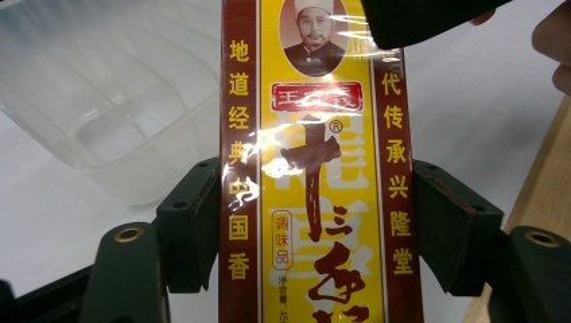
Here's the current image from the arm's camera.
depth from camera for the surface at (331, 229) Answer: 79 mm
Depth of the surface at (50, 50) from the viewer? Answer: 205 mm
Camera distance of the surface at (115, 96)? Answer: 245 mm
I want to know how far the surface at (280, 133) is from the camera. Answer: 80 mm
please estimate depth for the surface at (296, 241) Answer: 78 mm
does the camera sit more than 100 mm from the surface at (354, 124)
Reply YES or NO. Answer: NO
Distance from the surface at (354, 124) to the surface at (280, 133)? Answer: 21 mm
